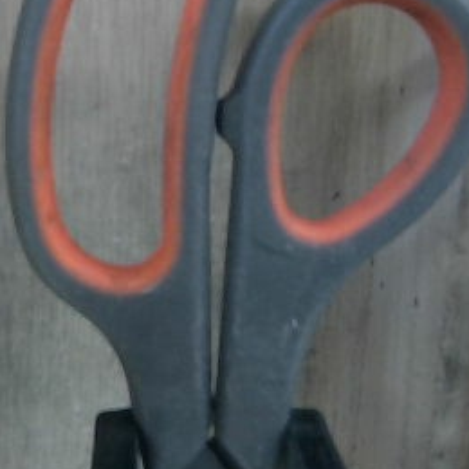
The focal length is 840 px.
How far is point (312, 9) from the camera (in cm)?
13.3
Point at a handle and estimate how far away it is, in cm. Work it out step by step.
Location: (148, 305)
Endpoints: (7, 166), (208, 180)
Span in pixels = √((208 - 7)² + (180 - 166)²) = 201 px
Physical span ≈ 3.4 cm
Depth = focal length × physical span / span in pixels = 840 × 3.4 / 201 = 14.2 cm
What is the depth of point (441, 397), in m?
0.184
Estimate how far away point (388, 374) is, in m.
0.206
